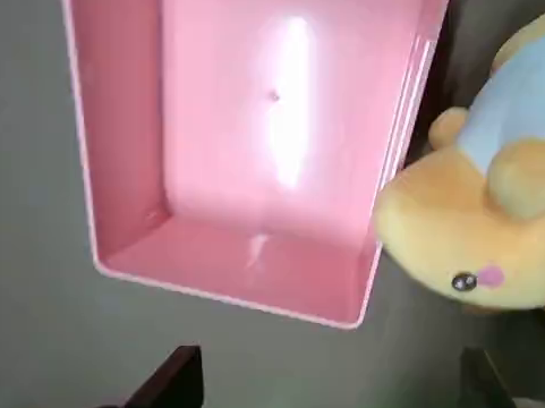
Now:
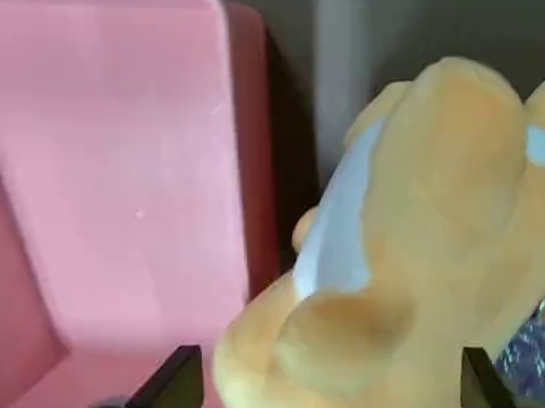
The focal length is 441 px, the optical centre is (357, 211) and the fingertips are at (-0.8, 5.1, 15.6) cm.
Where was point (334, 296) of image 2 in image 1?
[537, 141]
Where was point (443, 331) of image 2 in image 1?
out of view
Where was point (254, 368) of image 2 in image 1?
[425, 205]
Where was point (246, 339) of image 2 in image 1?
[417, 185]
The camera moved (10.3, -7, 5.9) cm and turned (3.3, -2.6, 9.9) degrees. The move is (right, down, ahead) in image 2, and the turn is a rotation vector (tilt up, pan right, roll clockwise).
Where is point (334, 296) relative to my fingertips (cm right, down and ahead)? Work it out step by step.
Match in image 1: (537, 141)
Lens distortion: small
Corrected for the turn = (537, 141) rotated by (-3.3, 2.6, -9.9) degrees = (546, 134)
Parallax in x = 546 - 334 = 212 px
Pixels from centre = 546 - 357 = 189 px
Depth = (focal length · move right - pixels from centre · move ahead) / parallax = (441 · 10.3 - 189 · 5.9) / 212 = (4542.3 - 1115.1) / 212 = 3427.2 / 212 = 16.2 cm
Right of the camera = (x - centre x) · depth / focal length = (334 - 357) · 16.2 / 441 = -0.8 cm
Down from the camera = (y - centre y) · depth / focal length = (296 - 211) · 16.2 / 441 = 3.1 cm
From the fingertips = (right, down, depth) - fingertips = (-0.8, 3.1, 16.2) - (-0.8, 5.1, 15.6) = (0.0, -2.0, 0.6) cm
Is that point where the fingertips would close? no
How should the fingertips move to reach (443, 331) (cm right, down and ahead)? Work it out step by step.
Match in image 1: out of view, so can't triangulate
Estimated depth ≈ 17.1 cm
Right of the camera = (x - centre x) · depth / focal length = (443 - 357) · 17.1 / 441 = 3.3 cm
Down from the camera = (y - centre y) · depth / focal length = (331 - 211) · 17.1 / 441 = 4.7 cm
From the fingertips = (right, down, depth) - fingertips = (3.3, 4.7, 17.1) - (-0.8, 5.1, 15.6) = (4.1, -0.4, 1.5) cm
Is that point where the fingertips would close? no
